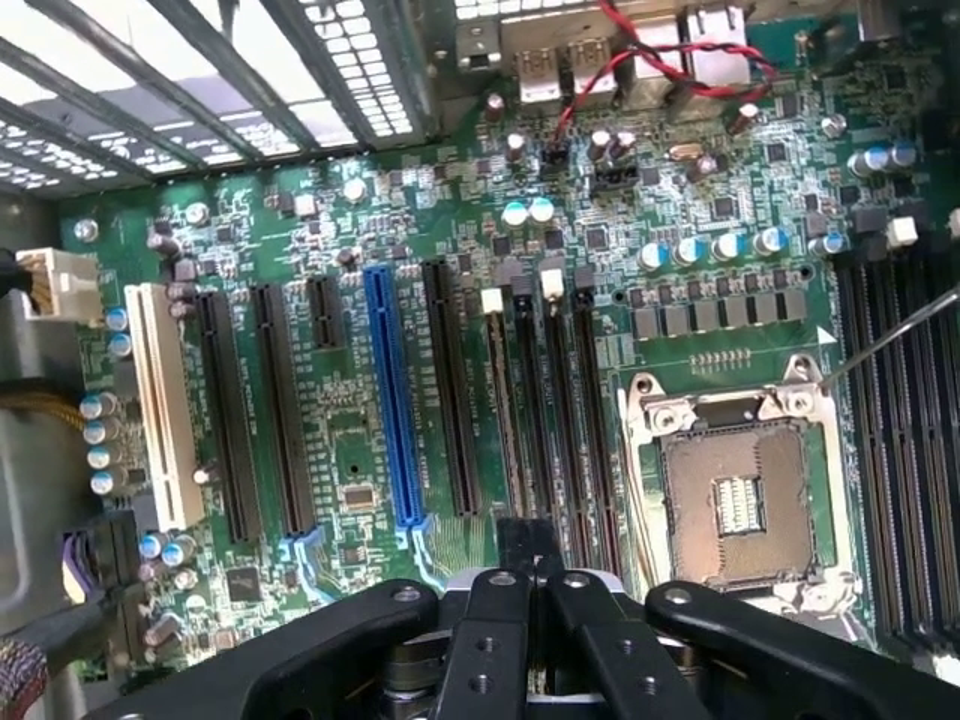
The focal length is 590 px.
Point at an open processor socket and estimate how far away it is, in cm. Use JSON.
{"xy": [737, 501], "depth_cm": 21.0}
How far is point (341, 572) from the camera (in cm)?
21.6
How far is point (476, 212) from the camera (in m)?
0.21
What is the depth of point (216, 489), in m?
0.22
